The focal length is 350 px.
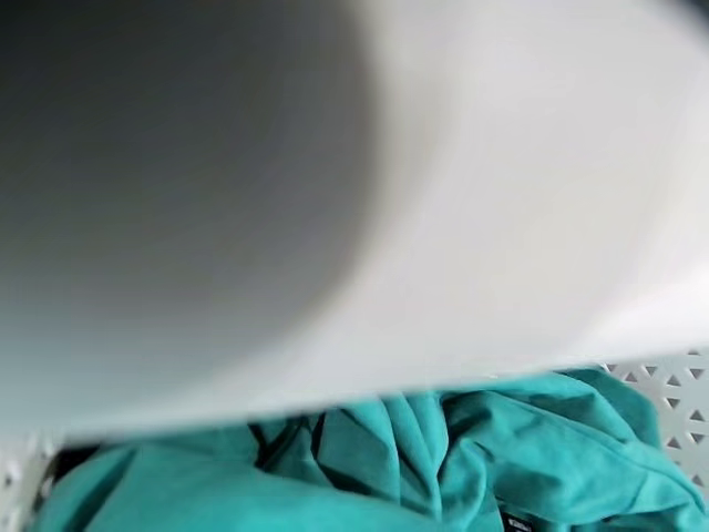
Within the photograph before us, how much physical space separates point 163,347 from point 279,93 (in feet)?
0.267

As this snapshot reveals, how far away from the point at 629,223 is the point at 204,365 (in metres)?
0.132

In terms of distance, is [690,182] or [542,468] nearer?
[690,182]

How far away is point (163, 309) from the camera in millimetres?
96

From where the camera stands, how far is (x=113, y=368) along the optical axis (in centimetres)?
10.0

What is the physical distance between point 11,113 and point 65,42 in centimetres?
2.2

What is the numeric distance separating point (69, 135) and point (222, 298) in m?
0.057

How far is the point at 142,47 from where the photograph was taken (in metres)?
0.090

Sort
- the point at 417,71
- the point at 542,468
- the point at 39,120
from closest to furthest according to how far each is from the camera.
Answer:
1. the point at 39,120
2. the point at 417,71
3. the point at 542,468

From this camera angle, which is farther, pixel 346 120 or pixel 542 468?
pixel 542 468

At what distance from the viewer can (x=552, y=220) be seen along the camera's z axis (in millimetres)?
96

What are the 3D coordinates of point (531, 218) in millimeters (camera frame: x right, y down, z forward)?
(46, -18, 95)

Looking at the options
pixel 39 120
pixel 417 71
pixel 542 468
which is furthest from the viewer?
pixel 542 468

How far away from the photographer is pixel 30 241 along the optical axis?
0.302 feet

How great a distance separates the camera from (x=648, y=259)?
11.0 cm

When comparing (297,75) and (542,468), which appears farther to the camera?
(542,468)

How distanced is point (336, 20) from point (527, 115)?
65mm

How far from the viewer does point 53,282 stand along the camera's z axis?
0.310 ft

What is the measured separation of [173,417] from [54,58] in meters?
0.097

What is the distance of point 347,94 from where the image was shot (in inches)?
4.22

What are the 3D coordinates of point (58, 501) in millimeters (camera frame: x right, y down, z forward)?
(-86, 61, 96)

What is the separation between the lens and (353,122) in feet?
0.362

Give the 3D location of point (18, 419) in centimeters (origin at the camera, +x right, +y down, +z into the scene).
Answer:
(-9.6, 3.7, 9.6)
